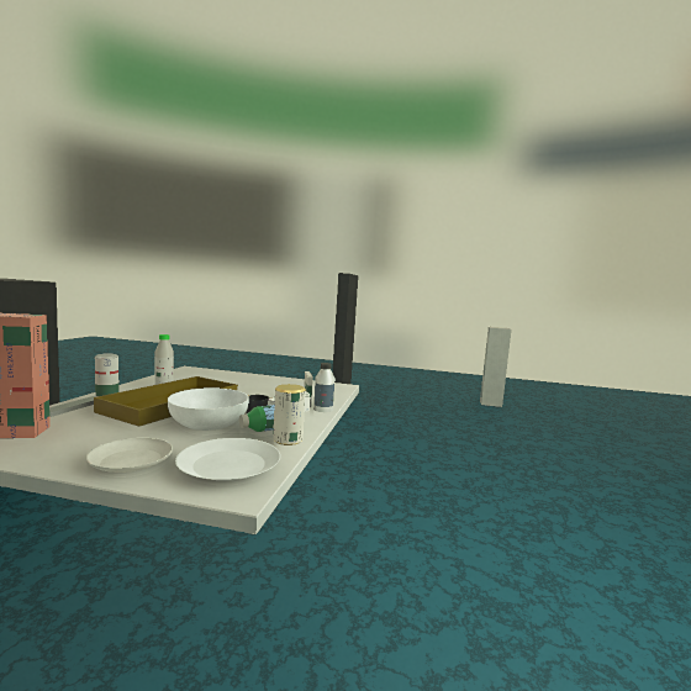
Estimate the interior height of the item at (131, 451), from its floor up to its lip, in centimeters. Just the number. 1.7
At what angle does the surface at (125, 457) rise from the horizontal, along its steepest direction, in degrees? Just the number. 1
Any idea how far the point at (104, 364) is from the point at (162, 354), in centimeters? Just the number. 21.7
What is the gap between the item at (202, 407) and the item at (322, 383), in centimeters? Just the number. 19.7
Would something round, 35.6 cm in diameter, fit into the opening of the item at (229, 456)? no
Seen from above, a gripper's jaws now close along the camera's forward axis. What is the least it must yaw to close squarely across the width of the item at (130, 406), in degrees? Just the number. 63
